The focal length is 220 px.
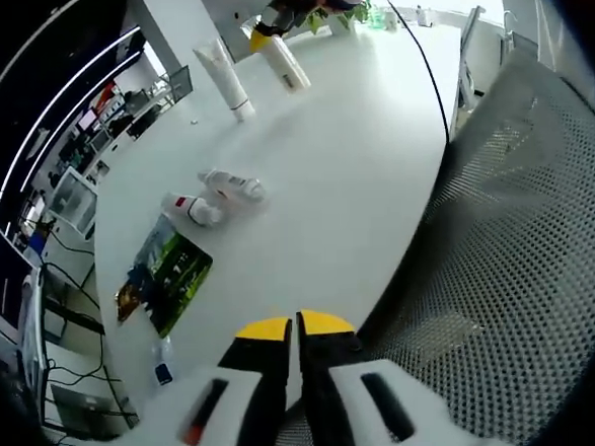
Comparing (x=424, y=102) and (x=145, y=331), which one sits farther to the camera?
(x=424, y=102)

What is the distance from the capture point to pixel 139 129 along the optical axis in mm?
1874

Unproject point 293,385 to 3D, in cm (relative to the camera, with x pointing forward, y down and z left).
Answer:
(13.0, 12.6, 0.2)

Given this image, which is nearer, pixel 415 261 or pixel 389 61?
pixel 415 261

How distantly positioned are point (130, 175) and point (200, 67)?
254.6 cm

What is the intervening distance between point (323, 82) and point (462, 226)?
0.40 meters

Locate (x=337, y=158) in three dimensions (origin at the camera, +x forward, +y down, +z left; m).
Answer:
(0.245, -0.076, -0.047)

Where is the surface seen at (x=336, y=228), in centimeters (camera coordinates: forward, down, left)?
(19.5, 0.5, -3.5)

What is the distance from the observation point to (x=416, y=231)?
0.17 metres

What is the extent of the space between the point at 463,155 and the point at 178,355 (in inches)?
14.67

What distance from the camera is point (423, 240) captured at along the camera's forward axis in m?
0.16

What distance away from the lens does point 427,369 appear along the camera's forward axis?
0.339ft

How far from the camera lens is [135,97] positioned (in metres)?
2.36

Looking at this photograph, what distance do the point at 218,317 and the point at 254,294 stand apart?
0.04m

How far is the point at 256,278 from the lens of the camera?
19.1 cm

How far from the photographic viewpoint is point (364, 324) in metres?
0.14

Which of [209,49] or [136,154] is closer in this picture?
[209,49]

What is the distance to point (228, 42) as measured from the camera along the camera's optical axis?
2.22 meters

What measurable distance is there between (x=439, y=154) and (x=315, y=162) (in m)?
0.15

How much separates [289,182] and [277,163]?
45 mm

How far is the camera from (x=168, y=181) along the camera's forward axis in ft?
1.17

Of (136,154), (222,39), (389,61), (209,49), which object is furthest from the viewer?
(222,39)

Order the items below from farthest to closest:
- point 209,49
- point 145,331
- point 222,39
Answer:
point 222,39, point 209,49, point 145,331
